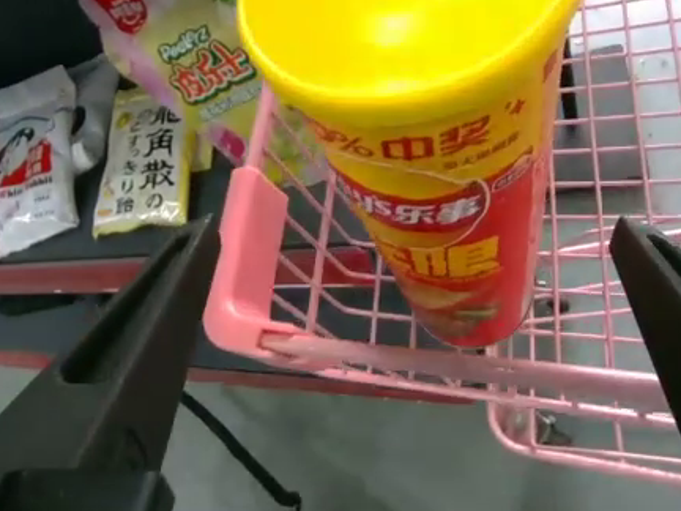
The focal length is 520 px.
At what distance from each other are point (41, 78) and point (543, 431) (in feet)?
2.650

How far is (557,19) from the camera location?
0.085 m

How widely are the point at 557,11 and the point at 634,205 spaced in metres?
0.983

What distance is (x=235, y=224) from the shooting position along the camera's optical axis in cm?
20.8

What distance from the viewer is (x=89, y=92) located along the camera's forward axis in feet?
2.174

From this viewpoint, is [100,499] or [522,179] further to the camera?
[522,179]

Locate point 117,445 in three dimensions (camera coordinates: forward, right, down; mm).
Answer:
(74, -31, 26)

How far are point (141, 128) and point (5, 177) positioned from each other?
0.670 ft

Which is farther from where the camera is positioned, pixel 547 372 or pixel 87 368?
pixel 547 372

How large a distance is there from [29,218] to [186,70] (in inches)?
13.70

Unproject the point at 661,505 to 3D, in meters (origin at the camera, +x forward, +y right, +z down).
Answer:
(0.683, 0.439, 0.342)

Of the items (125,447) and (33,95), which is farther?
(33,95)

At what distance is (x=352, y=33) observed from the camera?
0.307ft

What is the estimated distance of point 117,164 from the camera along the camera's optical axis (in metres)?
0.579

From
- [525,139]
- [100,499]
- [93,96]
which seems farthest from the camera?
[93,96]

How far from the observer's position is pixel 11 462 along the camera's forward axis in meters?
0.065

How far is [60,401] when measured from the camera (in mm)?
74

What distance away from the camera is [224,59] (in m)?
0.386

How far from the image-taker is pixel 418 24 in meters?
0.090

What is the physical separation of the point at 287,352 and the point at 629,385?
107 millimetres

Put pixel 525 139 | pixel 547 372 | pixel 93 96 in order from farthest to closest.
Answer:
pixel 93 96 → pixel 547 372 → pixel 525 139

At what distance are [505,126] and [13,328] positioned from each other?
1390 mm

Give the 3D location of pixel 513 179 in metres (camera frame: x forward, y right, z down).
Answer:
(0.122, 0.042, -0.018)
